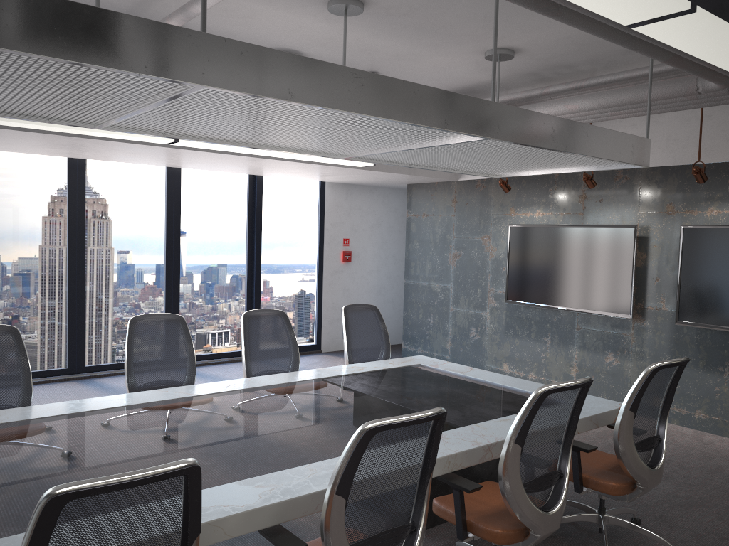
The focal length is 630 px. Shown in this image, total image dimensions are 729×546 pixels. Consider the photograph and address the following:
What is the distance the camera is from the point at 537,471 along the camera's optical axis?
2.93 m

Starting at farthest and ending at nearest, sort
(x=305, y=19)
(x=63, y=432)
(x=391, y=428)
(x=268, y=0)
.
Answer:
(x=305, y=19), (x=268, y=0), (x=63, y=432), (x=391, y=428)

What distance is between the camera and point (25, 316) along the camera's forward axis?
7034 mm

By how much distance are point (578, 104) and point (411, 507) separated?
3.70 meters

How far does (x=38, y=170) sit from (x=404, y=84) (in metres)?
5.60

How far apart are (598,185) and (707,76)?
2.97 metres

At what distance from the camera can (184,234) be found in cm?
812

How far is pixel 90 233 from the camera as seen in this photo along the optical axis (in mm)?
7414

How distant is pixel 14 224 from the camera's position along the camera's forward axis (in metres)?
6.91

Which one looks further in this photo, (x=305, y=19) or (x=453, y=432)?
(x=305, y=19)

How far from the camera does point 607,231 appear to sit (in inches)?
260

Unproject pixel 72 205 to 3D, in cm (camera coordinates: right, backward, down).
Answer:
(-336, -725, -78)

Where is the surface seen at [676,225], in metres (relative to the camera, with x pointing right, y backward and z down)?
(3.05, -6.16, -0.47)

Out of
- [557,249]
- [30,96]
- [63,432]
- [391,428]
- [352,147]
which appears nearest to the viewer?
[391,428]

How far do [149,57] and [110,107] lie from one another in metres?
0.82

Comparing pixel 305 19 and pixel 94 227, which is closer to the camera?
pixel 305 19

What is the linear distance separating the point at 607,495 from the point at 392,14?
11.4 feet

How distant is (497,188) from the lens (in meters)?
7.89

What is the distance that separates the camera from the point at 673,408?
20.4ft

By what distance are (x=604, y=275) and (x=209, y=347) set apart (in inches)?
198

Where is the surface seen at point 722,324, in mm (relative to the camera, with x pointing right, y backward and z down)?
(3249, -5723, 468)

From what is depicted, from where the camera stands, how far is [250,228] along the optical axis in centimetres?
869

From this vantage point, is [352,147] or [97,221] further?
[97,221]
